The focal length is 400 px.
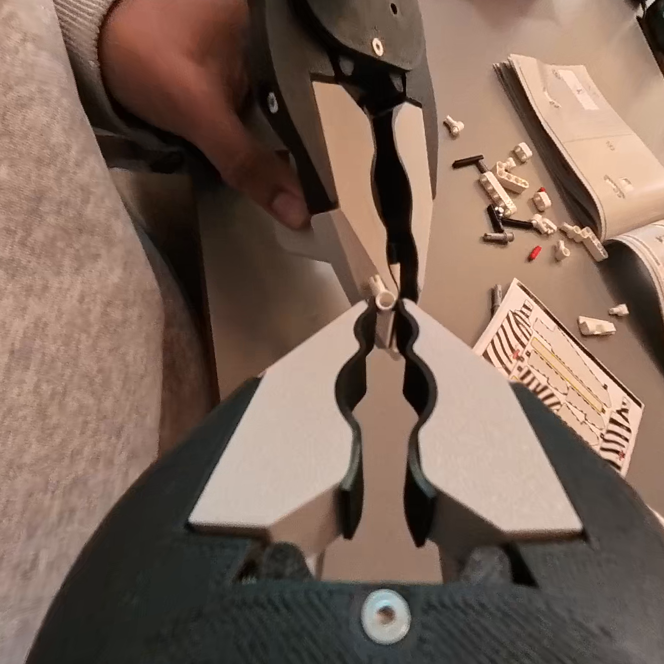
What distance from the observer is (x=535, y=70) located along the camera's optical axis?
1.160ft

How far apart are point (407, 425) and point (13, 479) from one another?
16.3 centimetres

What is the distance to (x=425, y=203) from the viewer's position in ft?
0.578

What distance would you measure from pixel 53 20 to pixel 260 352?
0.150 meters

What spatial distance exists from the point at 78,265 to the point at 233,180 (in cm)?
6.6

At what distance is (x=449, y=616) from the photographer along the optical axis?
4.8cm

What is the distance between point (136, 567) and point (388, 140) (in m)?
0.159

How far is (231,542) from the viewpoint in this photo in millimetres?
64

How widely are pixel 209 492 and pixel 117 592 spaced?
1.7 centimetres

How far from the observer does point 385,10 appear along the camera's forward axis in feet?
0.499

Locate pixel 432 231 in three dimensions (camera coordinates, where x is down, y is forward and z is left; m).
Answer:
(-0.069, 0.271, -0.072)

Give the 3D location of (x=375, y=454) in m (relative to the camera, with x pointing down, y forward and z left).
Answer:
(0.064, 0.210, -0.025)

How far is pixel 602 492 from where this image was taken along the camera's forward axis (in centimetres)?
6.3

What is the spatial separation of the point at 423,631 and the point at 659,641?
3.0cm

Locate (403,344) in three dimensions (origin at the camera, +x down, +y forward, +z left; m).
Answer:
(0.004, 0.126, -0.024)

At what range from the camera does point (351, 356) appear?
0.334 ft

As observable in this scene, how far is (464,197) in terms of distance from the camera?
0.292 m

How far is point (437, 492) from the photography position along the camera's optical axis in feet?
0.220
